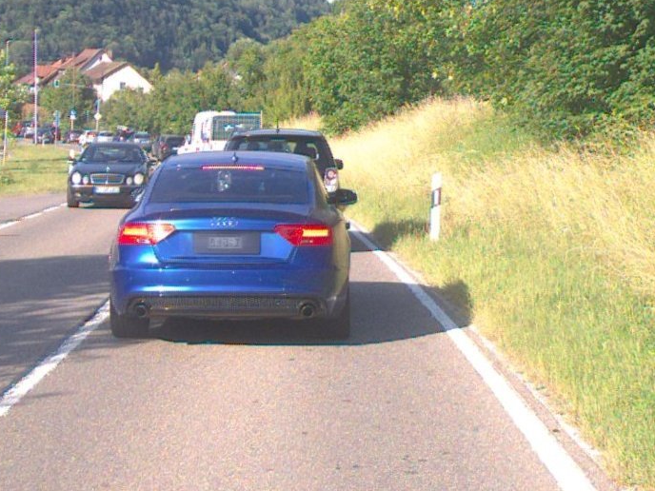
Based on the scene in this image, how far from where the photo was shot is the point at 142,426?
834 centimetres

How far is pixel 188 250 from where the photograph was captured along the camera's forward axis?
35.1ft

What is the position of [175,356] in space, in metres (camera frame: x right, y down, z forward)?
(-1.06, 0.74, 10.92)

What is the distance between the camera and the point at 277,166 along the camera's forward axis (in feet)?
38.9

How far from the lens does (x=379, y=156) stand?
147 ft

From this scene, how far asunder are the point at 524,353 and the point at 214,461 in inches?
155

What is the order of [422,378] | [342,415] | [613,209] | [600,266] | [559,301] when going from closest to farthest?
[342,415], [422,378], [559,301], [600,266], [613,209]

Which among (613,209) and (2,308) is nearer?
(2,308)

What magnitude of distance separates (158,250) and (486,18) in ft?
83.1

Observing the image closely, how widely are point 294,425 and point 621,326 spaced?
3.31 meters

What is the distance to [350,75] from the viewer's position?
69.6 m

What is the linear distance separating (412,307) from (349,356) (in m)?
3.06

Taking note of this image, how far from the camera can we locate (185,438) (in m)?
7.97

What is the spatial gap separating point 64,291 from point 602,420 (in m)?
8.19

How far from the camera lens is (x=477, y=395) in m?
9.27

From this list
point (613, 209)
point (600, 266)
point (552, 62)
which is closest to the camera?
point (600, 266)

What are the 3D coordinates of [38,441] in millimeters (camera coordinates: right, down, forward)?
(-1462, 943, 7949)

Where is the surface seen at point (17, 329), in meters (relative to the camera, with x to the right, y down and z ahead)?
(-2.44, 0.63, 12.33)

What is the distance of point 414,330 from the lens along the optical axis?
1230 cm

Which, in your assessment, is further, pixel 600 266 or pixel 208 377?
pixel 600 266

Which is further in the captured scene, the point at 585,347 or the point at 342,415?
the point at 585,347

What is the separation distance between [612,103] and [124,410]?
2106cm

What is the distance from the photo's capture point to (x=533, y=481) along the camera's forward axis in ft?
22.7
